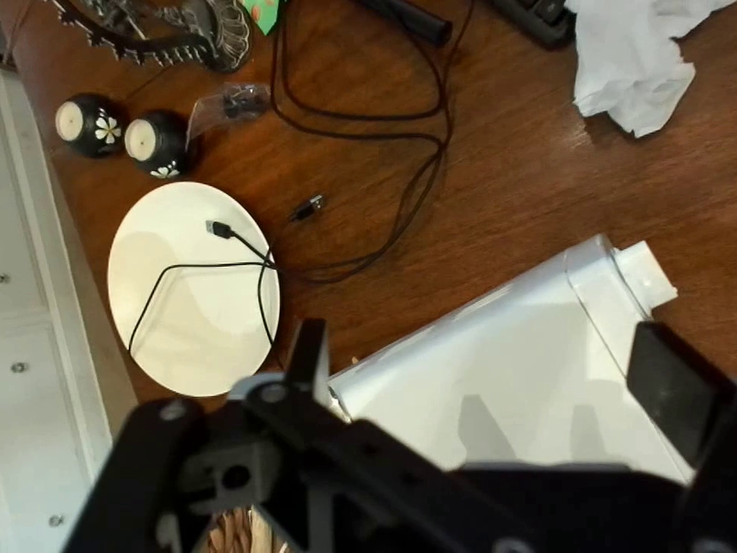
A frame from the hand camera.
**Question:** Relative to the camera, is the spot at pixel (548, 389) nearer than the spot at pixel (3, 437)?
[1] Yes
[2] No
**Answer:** [1]

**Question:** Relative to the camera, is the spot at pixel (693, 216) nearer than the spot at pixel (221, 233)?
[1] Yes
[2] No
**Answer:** [1]

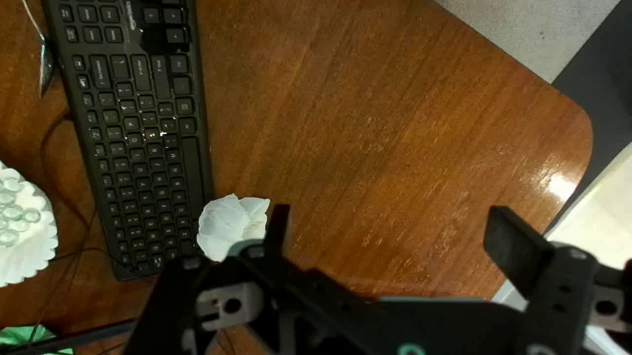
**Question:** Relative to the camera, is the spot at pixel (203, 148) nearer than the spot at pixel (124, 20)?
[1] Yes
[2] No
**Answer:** [2]

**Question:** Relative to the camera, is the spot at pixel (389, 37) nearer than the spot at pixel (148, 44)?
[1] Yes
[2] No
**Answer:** [2]

